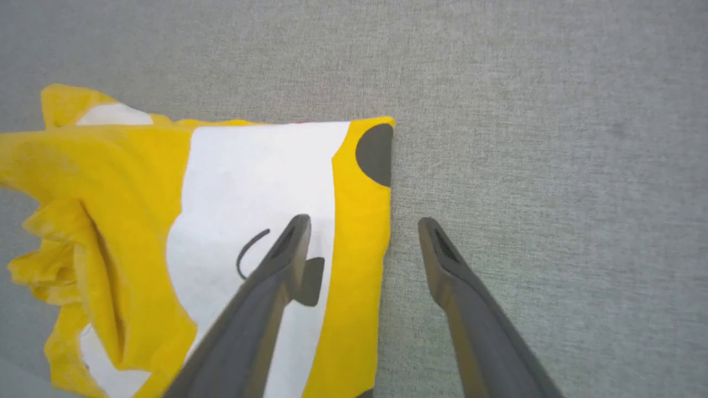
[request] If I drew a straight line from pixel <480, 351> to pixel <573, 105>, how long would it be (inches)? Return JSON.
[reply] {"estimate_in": 5.1}
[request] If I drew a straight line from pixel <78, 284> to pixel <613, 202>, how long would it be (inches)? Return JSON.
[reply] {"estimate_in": 10.4}
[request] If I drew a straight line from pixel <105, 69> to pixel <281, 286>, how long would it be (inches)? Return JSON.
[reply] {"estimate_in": 9.7}
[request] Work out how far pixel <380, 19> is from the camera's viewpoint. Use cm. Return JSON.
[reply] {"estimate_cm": 15.9}
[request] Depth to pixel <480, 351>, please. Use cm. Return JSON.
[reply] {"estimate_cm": 6.0}
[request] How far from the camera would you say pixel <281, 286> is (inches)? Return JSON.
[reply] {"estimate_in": 3.0}
